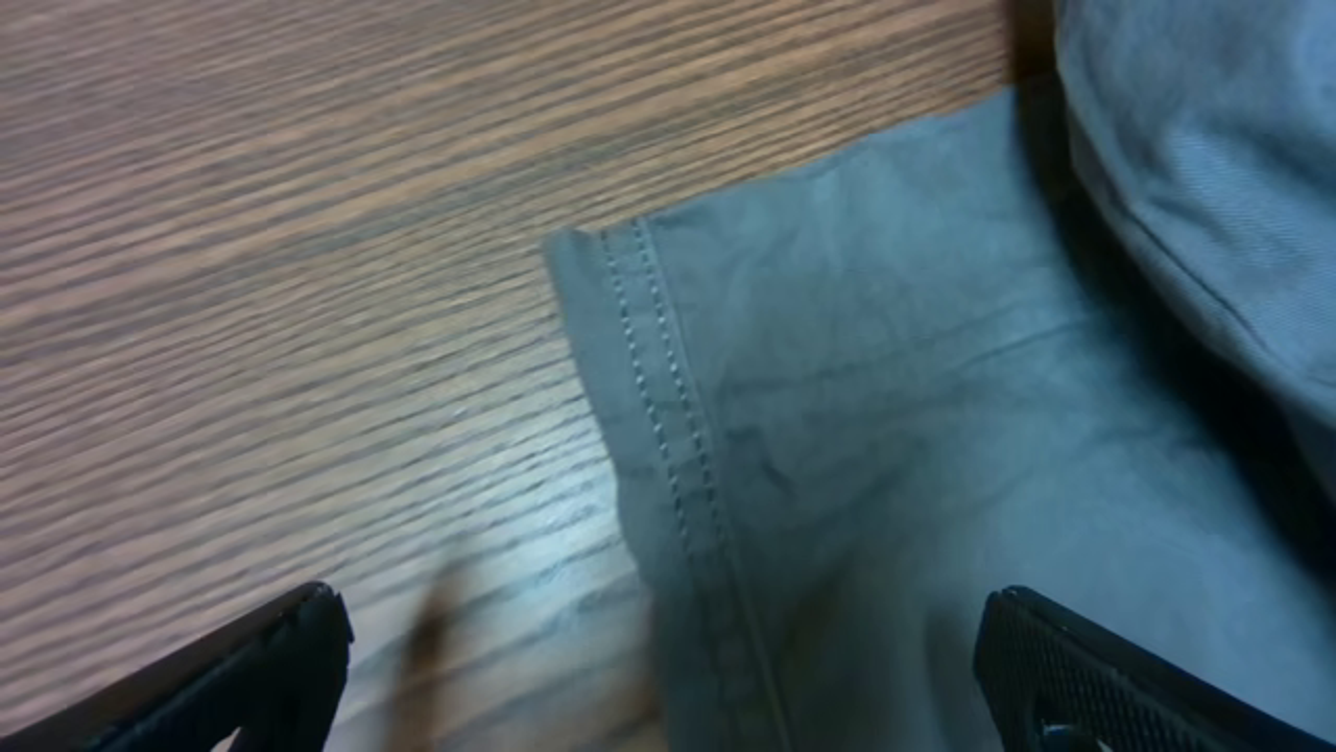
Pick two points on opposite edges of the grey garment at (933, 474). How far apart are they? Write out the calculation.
Physical size: about 12.9 cm
Endpoints: (633, 551), (1248, 395)
Apparent size = sqrt((1248 - 633)^2 + (551 - 395)^2) = 634 px
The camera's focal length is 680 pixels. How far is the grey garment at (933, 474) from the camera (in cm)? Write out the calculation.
Distance from the camera = focal length * physical size / apparent size = 680 * 12.9 / 634 = 13.8 cm
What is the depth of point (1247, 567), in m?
0.13
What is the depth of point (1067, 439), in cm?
13.5
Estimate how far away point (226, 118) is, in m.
0.16
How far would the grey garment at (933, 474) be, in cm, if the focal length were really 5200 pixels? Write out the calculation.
Distance from the camera = focal length * physical size / apparent size = 5200 * 12.9 / 634 = 105.8 cm
